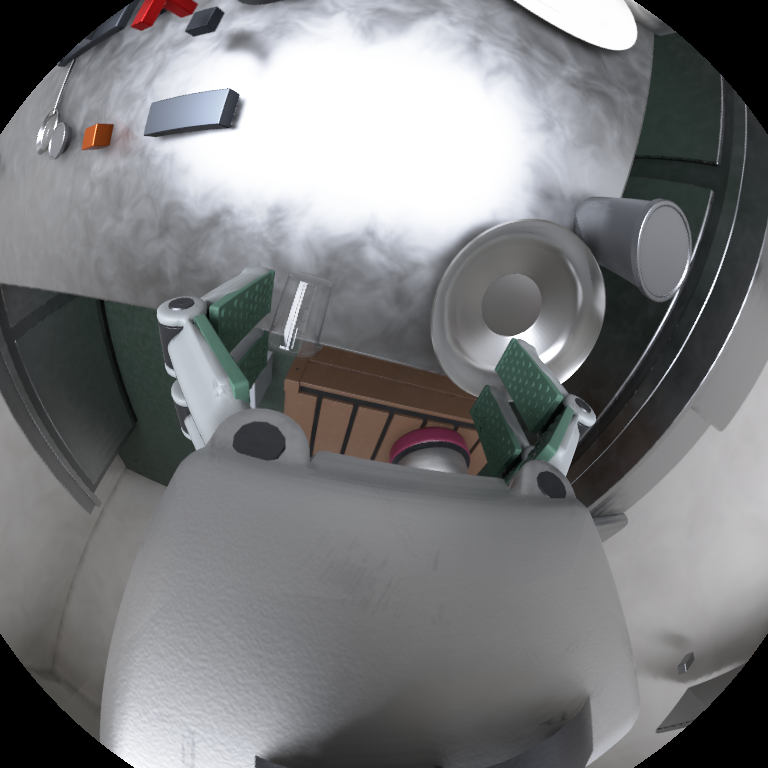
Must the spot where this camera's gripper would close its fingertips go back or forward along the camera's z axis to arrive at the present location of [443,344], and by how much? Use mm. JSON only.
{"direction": "forward", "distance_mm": 199}

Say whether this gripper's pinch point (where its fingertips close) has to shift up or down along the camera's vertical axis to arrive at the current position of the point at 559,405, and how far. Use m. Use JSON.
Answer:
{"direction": "down", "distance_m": 0.025}

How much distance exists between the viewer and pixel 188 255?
0.927 feet

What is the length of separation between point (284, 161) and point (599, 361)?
37.58 inches

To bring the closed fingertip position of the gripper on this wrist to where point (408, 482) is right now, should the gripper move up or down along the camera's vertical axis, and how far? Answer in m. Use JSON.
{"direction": "down", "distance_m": 0.033}

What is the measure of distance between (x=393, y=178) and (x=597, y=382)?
83.8cm

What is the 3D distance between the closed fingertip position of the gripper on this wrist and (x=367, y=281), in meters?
0.221

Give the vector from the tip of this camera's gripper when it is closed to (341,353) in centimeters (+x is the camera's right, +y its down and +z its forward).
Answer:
(-9.6, -5.1, 48.0)

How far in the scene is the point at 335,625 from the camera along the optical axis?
0.020m

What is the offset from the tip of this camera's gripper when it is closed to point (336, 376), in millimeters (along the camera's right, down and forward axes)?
(-94, 2, 409)

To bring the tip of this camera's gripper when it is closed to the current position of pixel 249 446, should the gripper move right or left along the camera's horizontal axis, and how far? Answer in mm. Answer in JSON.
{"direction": "left", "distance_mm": 21}

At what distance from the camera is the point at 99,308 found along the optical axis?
3.597 feet

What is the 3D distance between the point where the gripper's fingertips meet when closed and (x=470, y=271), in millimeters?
225

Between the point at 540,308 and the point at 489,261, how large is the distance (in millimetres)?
107

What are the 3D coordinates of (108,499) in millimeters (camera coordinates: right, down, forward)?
(-3397, 1424, 1956)

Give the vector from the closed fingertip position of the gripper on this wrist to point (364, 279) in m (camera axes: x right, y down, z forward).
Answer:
(-0.025, -0.110, 0.190)

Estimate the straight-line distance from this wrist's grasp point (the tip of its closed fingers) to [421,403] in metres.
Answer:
0.429

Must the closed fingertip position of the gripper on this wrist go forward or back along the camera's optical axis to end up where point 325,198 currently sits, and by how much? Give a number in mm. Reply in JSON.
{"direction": "forward", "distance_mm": 130}

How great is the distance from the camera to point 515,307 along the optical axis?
1.078 ft

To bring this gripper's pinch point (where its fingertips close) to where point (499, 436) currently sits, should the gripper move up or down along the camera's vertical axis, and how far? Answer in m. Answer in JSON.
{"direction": "down", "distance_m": 0.041}
